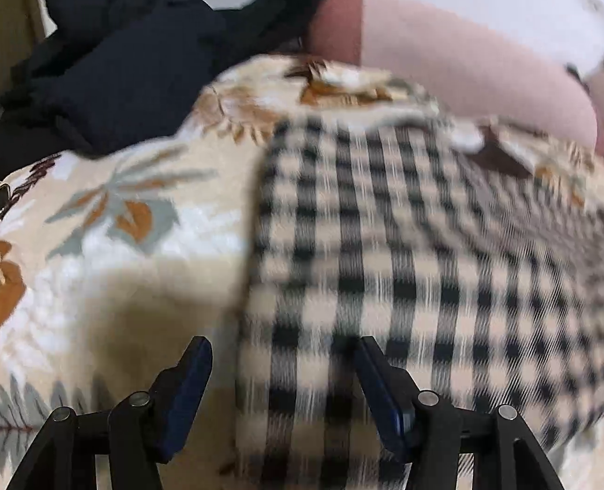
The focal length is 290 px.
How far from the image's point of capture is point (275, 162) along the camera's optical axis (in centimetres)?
18.6

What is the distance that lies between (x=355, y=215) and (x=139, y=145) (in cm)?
23.9

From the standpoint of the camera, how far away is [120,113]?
0.777ft

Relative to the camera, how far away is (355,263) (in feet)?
0.46

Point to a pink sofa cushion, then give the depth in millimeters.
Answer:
[472,62], 384 millimeters

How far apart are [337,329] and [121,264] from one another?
0.416ft

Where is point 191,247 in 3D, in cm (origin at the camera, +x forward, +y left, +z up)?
(17.4, 7.0, -0.1)

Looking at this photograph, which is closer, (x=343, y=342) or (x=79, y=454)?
(x=79, y=454)

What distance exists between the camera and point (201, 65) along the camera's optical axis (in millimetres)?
290

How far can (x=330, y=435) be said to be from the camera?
105mm

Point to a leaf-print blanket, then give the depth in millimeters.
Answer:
[76,281], 147 millimeters

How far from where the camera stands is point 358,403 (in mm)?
112

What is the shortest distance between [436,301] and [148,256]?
0.533 feet

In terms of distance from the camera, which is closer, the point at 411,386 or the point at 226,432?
the point at 411,386

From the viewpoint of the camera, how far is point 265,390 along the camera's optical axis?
0.362 feet

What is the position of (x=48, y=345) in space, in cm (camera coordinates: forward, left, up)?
(12.1, 16.0, -6.1)

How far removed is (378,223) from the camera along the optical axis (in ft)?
0.54

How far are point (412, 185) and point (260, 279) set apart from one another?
131 mm

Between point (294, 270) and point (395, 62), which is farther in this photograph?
point (395, 62)

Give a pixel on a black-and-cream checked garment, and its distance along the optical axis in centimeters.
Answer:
[427,257], 14.2 centimeters
